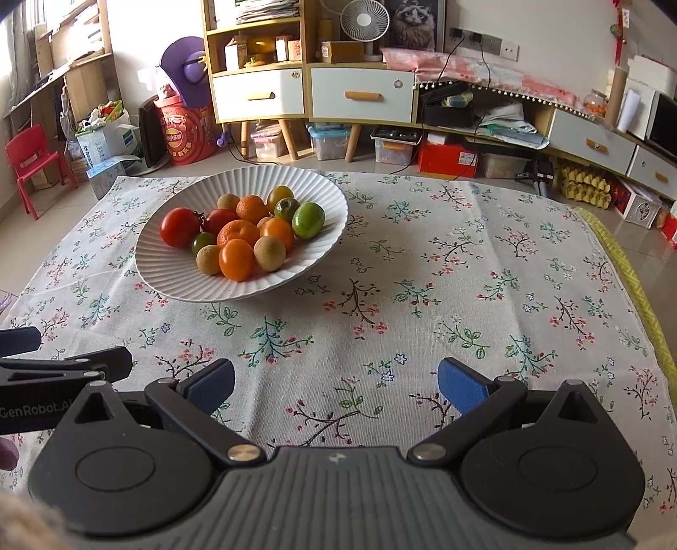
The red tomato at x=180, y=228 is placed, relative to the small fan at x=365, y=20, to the left in this shot.
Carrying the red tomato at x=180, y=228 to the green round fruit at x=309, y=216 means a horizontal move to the right in the frame.
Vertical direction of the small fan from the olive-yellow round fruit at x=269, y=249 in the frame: up
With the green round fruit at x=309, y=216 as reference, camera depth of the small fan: farther.
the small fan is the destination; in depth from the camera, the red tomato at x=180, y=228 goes farther
